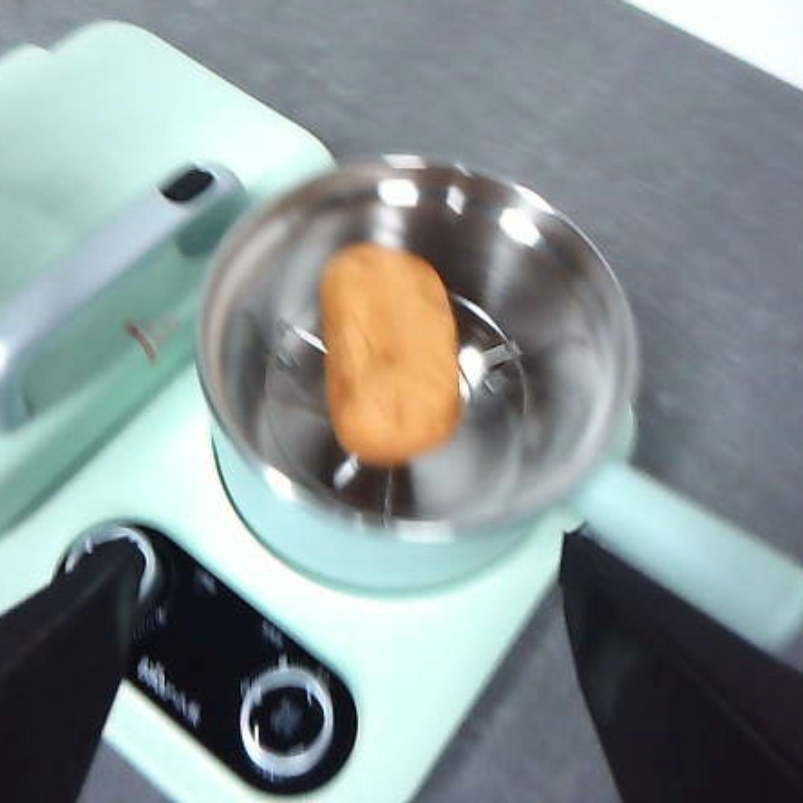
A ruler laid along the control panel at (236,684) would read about 94 millimeters.
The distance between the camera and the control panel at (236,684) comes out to 311 millimeters.
